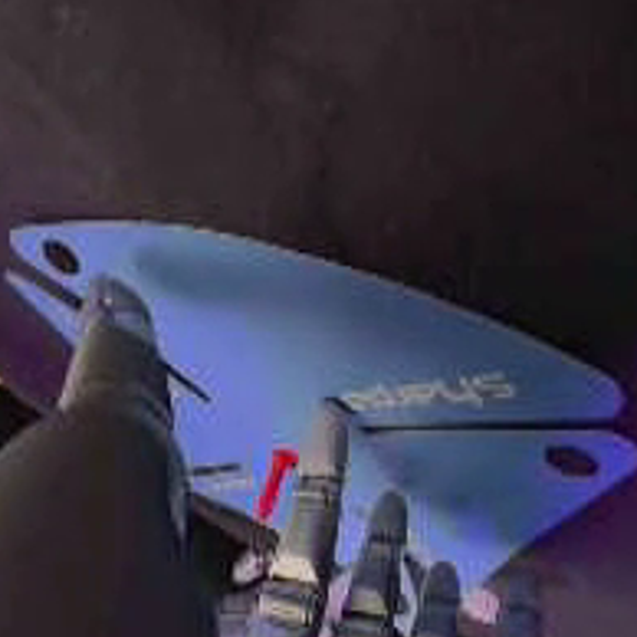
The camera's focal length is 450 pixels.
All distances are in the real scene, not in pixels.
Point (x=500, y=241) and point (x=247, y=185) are 5.1 cm apart.
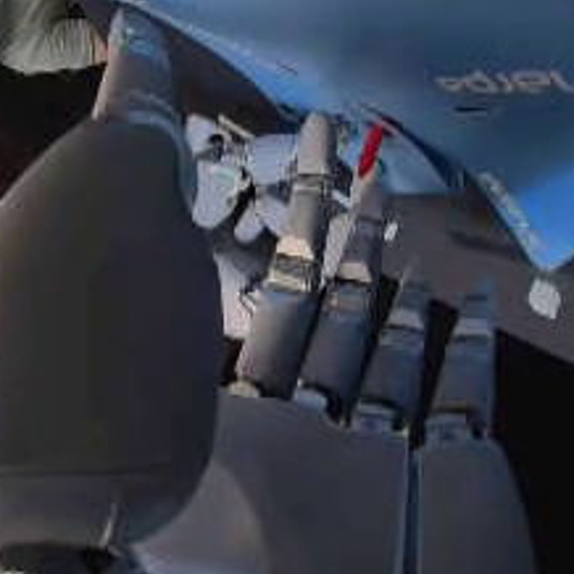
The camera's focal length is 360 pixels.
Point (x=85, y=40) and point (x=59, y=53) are 7.6 cm apart.
